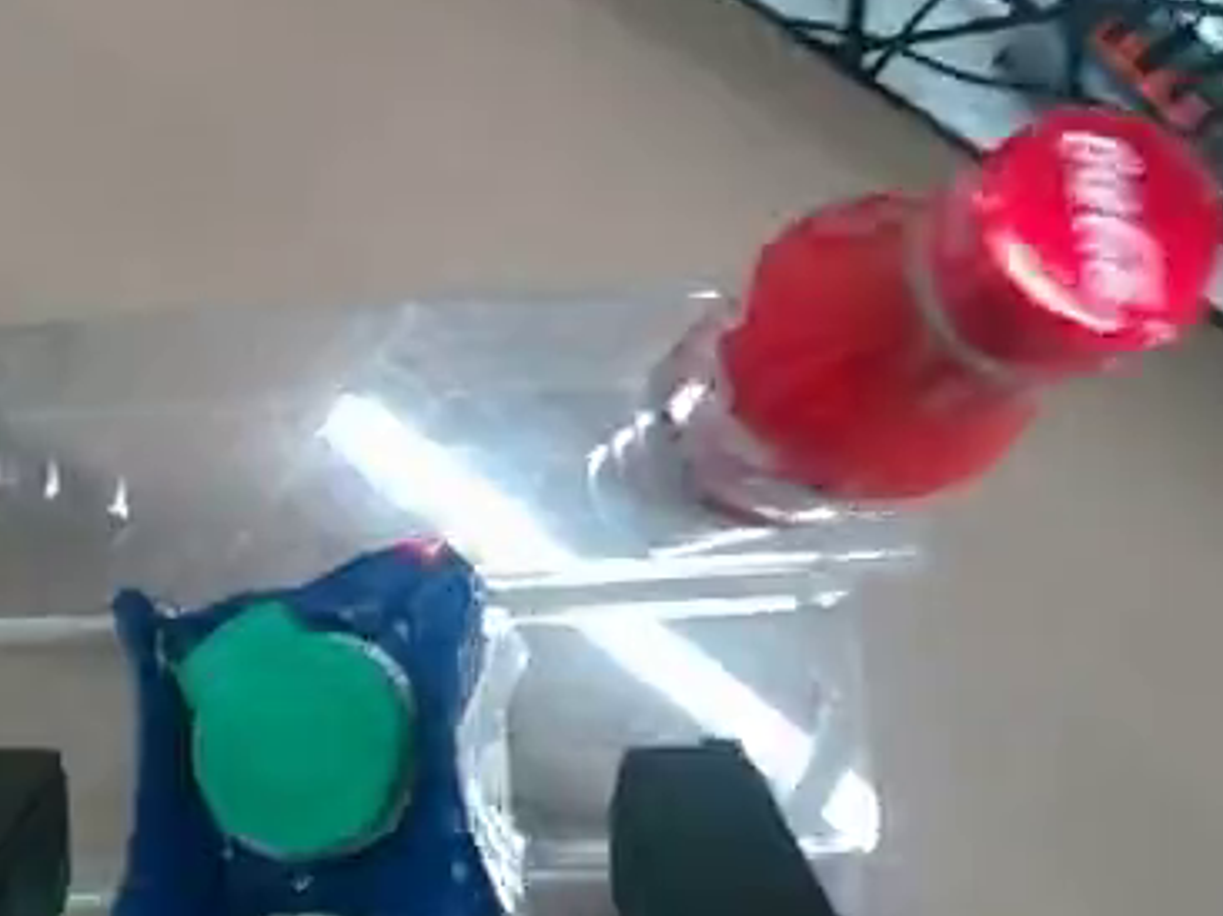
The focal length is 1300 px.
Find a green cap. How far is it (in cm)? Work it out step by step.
Position in the image: (299, 710)
Edge pixels: (278, 603), (324, 857)
Apparent size = sqrt((324 - 278)^2 + (857 - 603)^2) = 258 px
Real size ≈ 3.6 cm
Distance from the camera = focal length * real size / apparent size = 1300 * 3.6 / 258 = 18.1 cm
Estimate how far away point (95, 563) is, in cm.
31.8
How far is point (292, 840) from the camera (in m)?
0.180
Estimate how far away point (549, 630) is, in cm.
37.1
